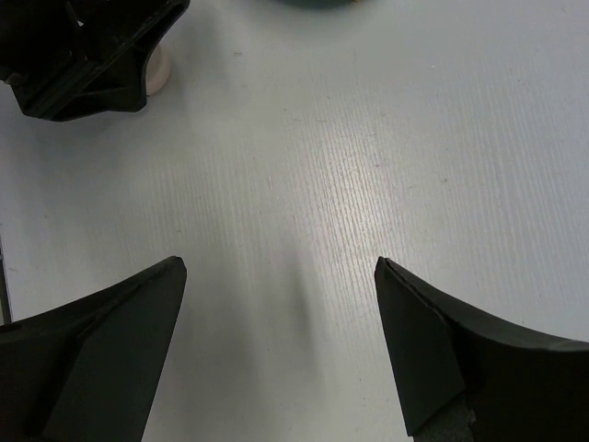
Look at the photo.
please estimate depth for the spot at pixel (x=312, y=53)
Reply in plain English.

The picture puts the spot at pixel (x=312, y=53) at a depth of 28.0 centimeters.

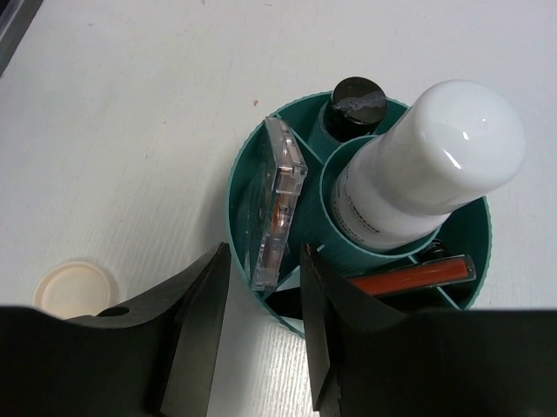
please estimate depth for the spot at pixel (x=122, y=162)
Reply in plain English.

The picture puts the spot at pixel (x=122, y=162) at a depth of 27.0 centimeters.

